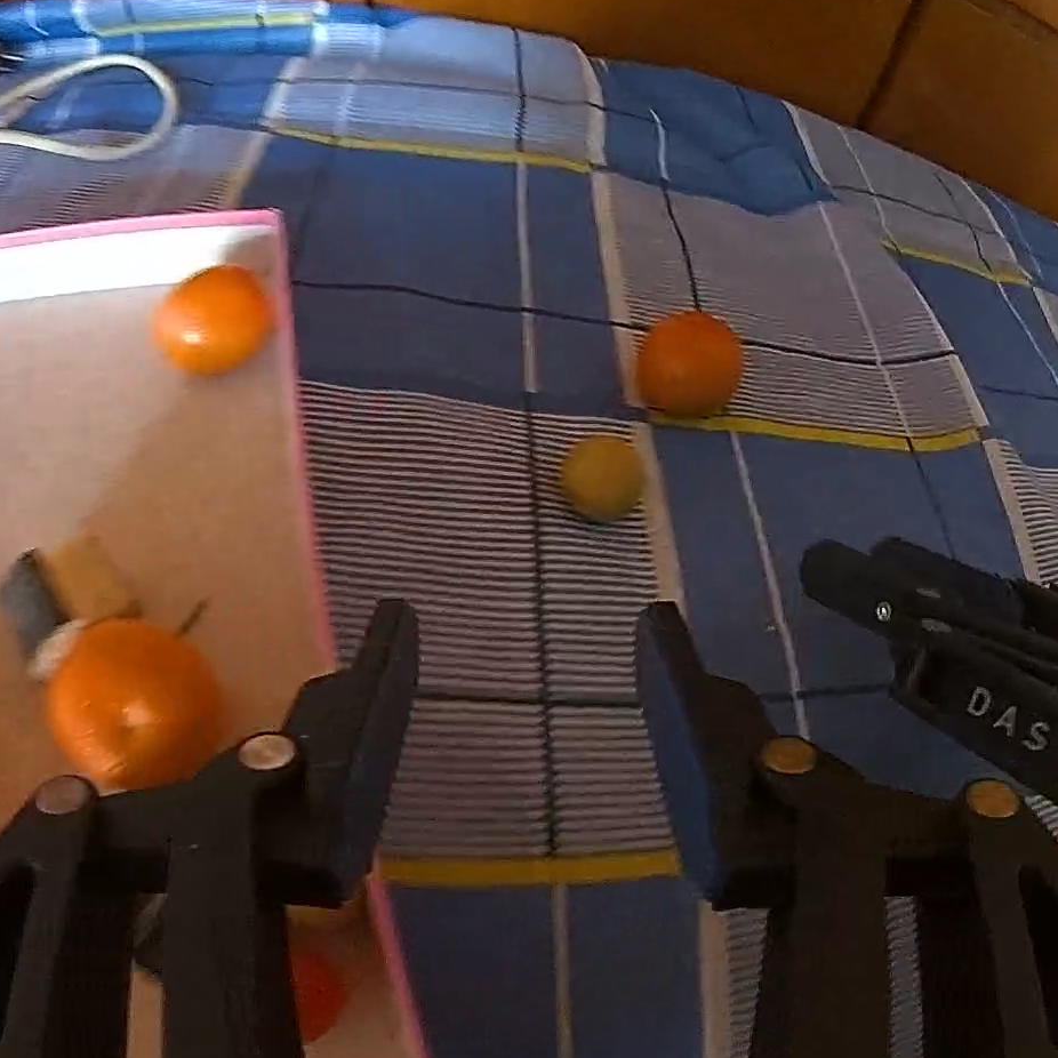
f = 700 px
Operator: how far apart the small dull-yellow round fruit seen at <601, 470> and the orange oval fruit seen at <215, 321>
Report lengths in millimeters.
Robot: 130 mm
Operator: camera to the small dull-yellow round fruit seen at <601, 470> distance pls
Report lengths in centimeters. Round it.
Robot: 21 cm
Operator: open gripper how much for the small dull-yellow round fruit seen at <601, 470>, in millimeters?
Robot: 25 mm
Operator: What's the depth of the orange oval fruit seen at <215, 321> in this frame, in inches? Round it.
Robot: 8 in
